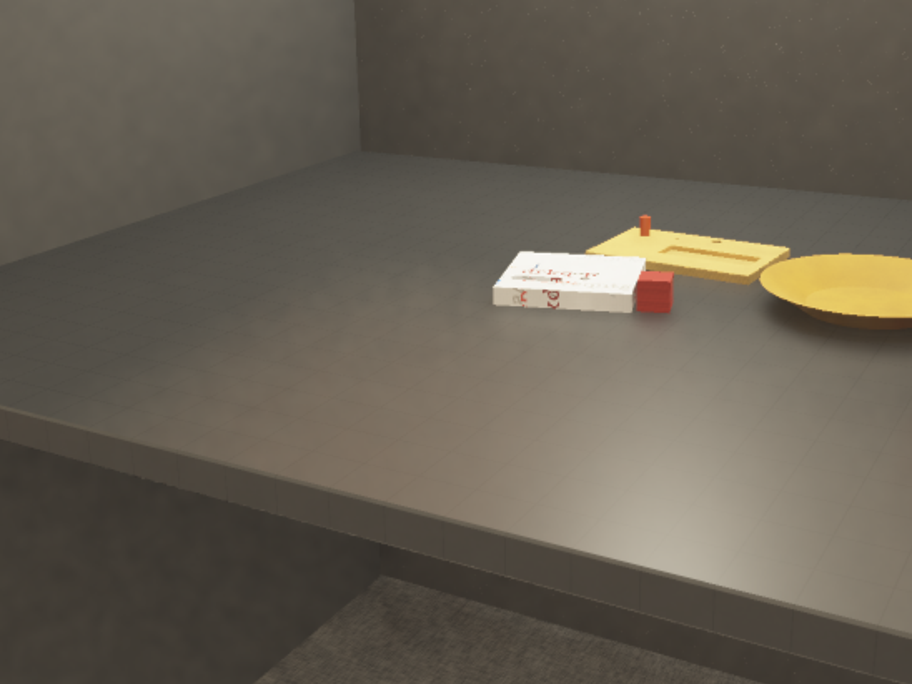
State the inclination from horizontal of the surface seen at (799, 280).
28 deg
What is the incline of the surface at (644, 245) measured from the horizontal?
0 deg
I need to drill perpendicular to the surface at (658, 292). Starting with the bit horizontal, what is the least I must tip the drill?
0 deg
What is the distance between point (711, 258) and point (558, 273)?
18.3 cm
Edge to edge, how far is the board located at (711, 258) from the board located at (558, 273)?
1.8 cm
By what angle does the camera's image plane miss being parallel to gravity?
20 deg
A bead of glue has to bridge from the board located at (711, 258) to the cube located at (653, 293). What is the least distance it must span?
8.6 cm
